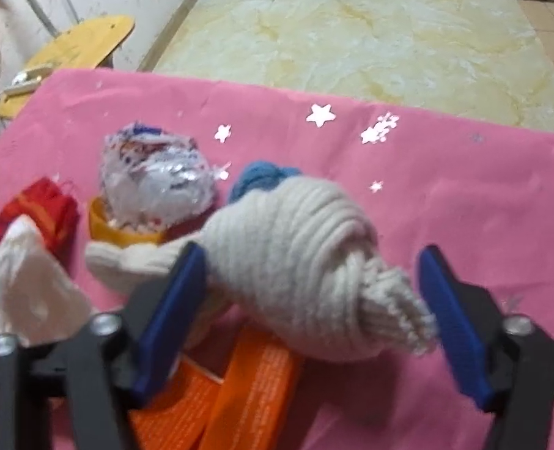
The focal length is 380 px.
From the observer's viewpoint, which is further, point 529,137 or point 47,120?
point 47,120

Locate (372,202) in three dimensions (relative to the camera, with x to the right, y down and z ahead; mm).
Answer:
(47, -11, 181)

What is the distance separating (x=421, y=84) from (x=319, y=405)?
131.1 cm

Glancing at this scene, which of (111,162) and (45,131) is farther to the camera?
(45,131)

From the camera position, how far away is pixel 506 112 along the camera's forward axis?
1069mm

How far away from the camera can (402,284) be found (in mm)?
102

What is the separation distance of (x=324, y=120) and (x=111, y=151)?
120 millimetres

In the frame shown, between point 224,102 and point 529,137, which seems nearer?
point 529,137

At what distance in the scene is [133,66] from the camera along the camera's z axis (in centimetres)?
147.6

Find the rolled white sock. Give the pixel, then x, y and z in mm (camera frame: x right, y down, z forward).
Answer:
(305,263), at (8, 11, 108)

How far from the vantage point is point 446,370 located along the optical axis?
0.136m

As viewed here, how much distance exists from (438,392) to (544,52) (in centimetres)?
164.7

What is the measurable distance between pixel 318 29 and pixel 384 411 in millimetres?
1659

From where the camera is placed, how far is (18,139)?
282mm

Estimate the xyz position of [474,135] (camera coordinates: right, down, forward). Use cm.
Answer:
(10.9, -4.7, 18.3)

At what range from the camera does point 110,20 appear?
31.99 inches

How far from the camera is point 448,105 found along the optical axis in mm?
1140

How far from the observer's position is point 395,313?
9.9cm
